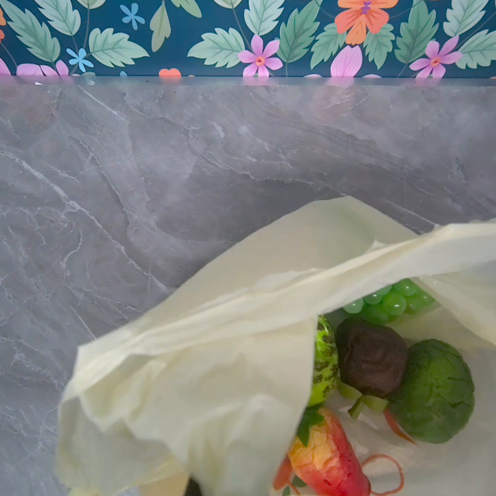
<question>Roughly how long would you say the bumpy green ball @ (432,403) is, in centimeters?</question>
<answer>The longest side of the bumpy green ball @ (432,403) is approximately 7.0 cm.</answer>
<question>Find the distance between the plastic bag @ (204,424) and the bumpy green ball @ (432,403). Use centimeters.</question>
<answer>Taking depth into account, the plastic bag @ (204,424) and the bumpy green ball @ (432,403) are 21.3 cm apart.</answer>
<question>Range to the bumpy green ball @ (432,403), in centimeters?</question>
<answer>The camera sees the bumpy green ball @ (432,403) at a depth of 21.9 cm.</answer>
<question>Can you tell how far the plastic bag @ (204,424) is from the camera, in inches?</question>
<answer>The distance from the camera to the plastic bag @ (204,424) is 3.3 in.</answer>
